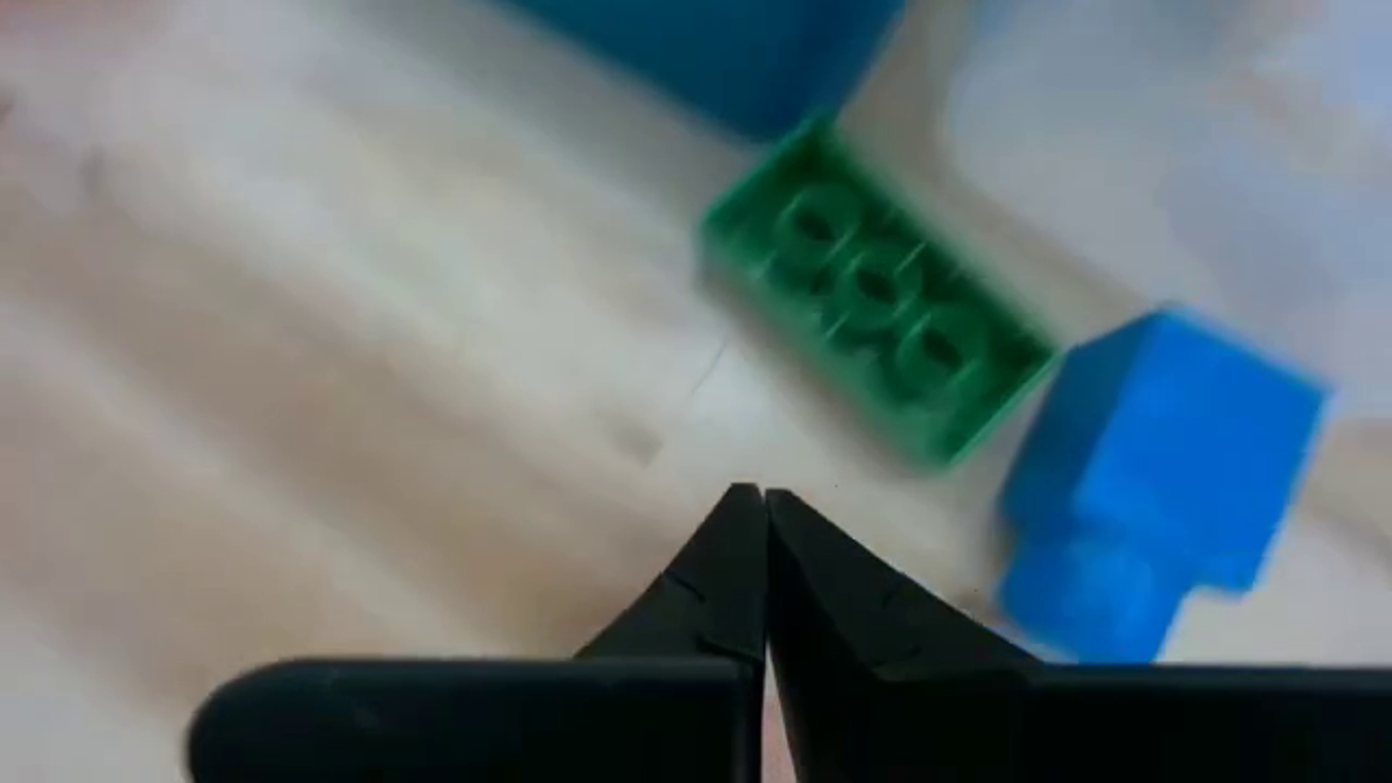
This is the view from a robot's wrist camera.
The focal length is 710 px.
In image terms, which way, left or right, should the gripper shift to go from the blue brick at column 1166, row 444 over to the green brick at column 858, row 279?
Left.
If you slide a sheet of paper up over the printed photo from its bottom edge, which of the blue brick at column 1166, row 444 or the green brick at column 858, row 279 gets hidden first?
The blue brick.
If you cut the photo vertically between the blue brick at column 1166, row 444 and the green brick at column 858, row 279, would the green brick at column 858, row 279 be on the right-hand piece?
No.
